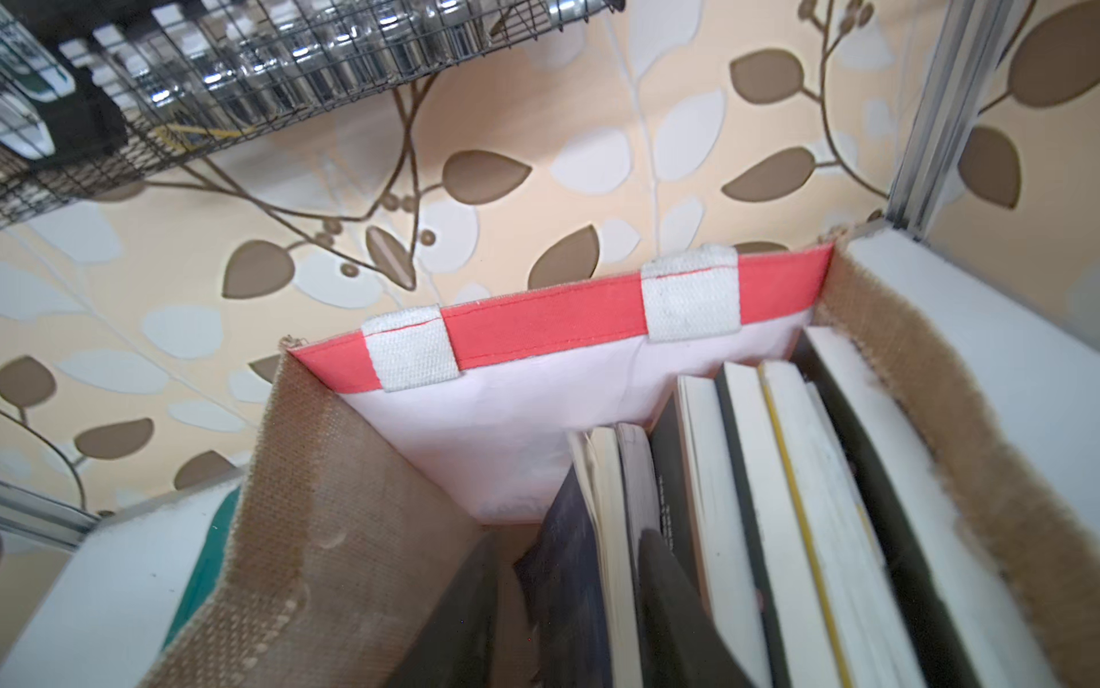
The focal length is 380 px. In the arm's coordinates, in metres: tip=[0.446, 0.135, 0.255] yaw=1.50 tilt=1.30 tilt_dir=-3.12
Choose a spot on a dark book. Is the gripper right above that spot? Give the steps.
Dark book: at (571, 536)
Going straight down, the gripper lands at: (628, 638)
Gap right in the picture ≈ -0.029 m
Gap up in the picture ≈ 0.048 m
Picture right, in the arm's axes = (cos(yaw), sin(yaw)) = (cos(1.50), sin(1.50)) = (0.071, 0.997)
Picture up, in the arm's axes = (-sin(yaw), cos(yaw)) = (-0.997, 0.071)
Move = gap right * picture right + gap up * picture up = -0.029 * (0.071, 0.997) + 0.048 * (-0.997, 0.071) = (-0.050, -0.026) m
New position = tip + move = (0.446, 0.135) + (-0.050, -0.026) = (0.396, 0.109) m
Length of the move = sqrt((-0.050)^2 + (-0.026)^2) = 0.056 m
Lined up (within 0.02 m)? 0.056 >= 0.02, so no
